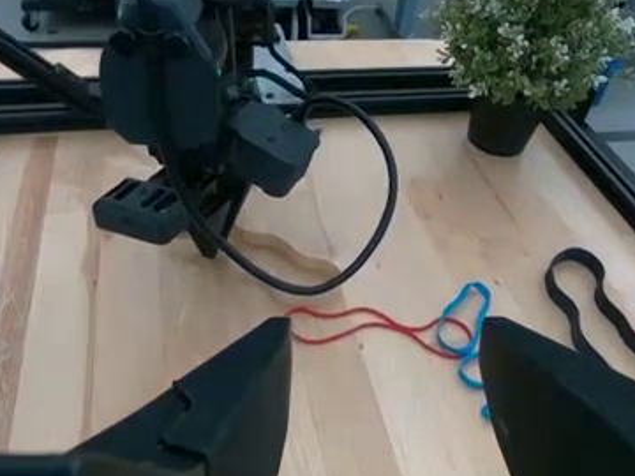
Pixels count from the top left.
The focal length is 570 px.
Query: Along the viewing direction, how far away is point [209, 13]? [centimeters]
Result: 33.3
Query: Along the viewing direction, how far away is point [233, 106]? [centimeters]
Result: 37.5
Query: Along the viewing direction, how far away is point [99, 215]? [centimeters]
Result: 35.1
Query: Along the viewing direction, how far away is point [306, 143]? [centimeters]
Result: 38.4
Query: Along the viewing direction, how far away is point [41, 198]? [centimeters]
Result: 50.9
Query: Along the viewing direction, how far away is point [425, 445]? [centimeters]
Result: 36.9
